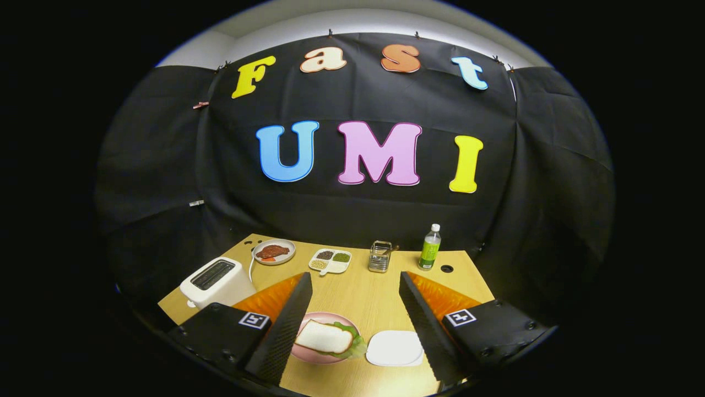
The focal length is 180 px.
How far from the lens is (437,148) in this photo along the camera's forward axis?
0.686m

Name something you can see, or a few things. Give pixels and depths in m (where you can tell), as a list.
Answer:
- leafy greens (357, 347)
- pink plate (314, 356)
- table (363, 298): 0.503 m

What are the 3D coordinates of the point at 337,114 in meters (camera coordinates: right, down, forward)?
(-0.085, -0.449, 0.682)

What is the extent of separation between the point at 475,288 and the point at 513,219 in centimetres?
48.1

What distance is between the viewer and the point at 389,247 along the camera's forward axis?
0.711m

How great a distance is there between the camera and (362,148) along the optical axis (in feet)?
2.367

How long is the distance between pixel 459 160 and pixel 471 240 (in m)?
0.480

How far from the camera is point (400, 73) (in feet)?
1.917

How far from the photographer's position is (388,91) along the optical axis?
2.046ft

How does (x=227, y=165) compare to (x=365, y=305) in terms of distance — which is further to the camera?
(x=227, y=165)

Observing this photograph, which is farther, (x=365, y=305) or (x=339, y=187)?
(x=339, y=187)

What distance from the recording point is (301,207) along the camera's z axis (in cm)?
84.5

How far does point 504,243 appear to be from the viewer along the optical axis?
70.6cm

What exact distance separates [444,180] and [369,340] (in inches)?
29.20

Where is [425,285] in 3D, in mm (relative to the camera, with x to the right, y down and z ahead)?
(50, 68, 114)

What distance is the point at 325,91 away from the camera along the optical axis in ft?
2.125

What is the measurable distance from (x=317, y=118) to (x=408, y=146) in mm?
421

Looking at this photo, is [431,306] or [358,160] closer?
[431,306]
